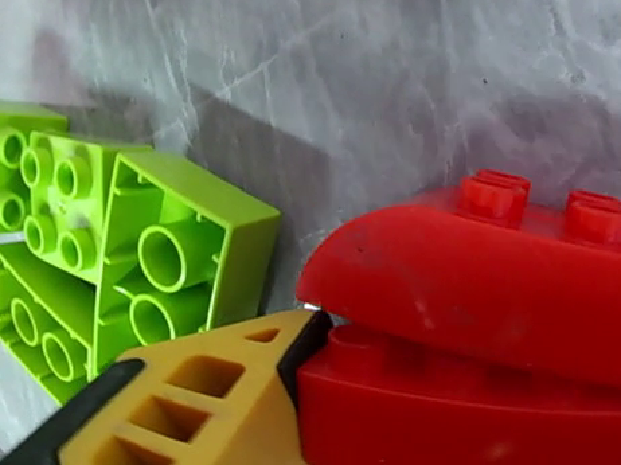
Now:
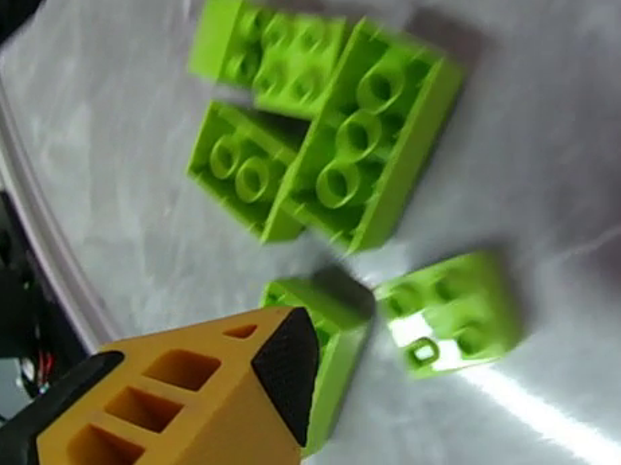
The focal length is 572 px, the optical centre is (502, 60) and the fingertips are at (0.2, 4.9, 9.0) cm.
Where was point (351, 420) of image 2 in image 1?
out of view
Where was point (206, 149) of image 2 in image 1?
[4, 307]
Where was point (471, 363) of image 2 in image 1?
out of view
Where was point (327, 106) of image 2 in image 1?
[106, 276]
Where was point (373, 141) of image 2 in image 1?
[173, 324]
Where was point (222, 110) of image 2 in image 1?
[6, 261]
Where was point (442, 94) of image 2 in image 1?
[255, 247]
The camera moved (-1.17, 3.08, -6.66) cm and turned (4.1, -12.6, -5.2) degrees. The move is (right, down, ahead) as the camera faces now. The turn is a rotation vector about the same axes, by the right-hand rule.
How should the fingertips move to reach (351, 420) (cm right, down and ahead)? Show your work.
Same point in image 1: out of view, so can't triangulate
Estimated depth ≈ 16.8 cm
Right of the camera ≈ -5.5 cm
Down from the camera ≈ 13.0 cm
From the fingertips = (right, down, depth) - fingertips = (-5.5, 13.0, 16.8) - (0.2, 4.9, 9.0) = (-5.7, 8.1, 7.8) cm
Between the fingers? no
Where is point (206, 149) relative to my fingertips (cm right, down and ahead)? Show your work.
Same point in image 1: (4, 307)
Lens distortion: too large to triangulate
Estimated depth ≈ 18.6 cm
Right of the camera ≈ -10.9 cm
Down from the camera ≈ 3.3 cm
From the fingertips = (right, down, depth) - fingertips = (-10.9, 3.3, 18.6) - (0.2, 4.9, 9.0) = (-11.1, -1.6, 9.6) cm
Between the fingers? no
